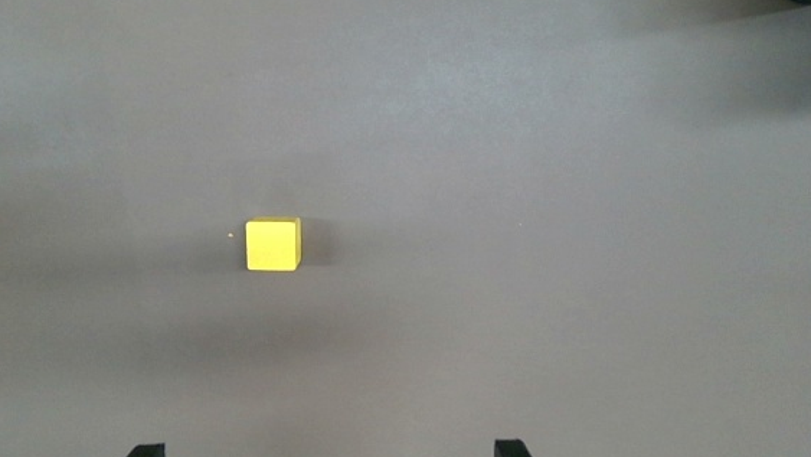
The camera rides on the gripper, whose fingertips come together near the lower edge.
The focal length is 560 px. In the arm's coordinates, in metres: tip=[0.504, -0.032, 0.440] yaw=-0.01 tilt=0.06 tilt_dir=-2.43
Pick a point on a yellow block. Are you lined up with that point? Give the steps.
Yellow block: at (272, 238)
Going straight down, the gripper lands at: (373, 240)
Gap right in the image ≈ -0.098 m
Gap up in the image ≈ 0.009 m
Image right, in the arm's axes = (cos(yaw), sin(yaw)) = (cos(-0.01), sin(-0.01)) = (1.000, -0.010)
Image up, in the arm's axes = (-sin(yaw), cos(yaw)) = (0.010, 1.000)
Move = gap right * image right + gap up * image up = -0.098 * (1.000, -0.010) + 0.009 * (0.010, 1.000) = (-0.098, 0.010) m
New position = tip + move = (0.504, -0.032) + (-0.098, 0.010) = (0.406, -0.022) m
Distance to move = sqrt((-0.098)^2 + 0.010^2) = 0.099 m
Lined up (within 0.02 m)? 0.099 >= 0.02, so no
